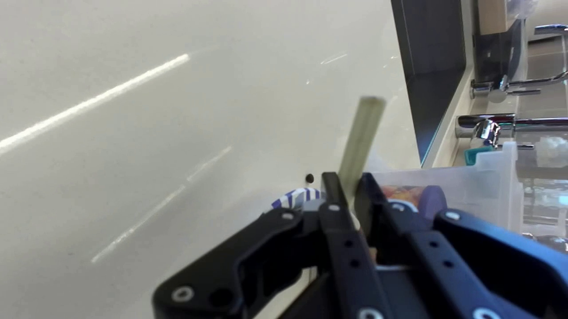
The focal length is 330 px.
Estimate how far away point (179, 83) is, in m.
0.18
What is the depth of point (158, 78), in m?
0.17
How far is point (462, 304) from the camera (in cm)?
7.2
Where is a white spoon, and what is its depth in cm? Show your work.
Position in the image: (362, 137)
Edge pixels: (345, 145), (369, 152)
Apparent span = √((369 − 345)² + (152 − 145)²) = 25 px
Physical span ≈ 1.2 cm
Distance from the camera = focal length × physical span / apparent span = 330 × 1.2 / 25 = 15.8 cm
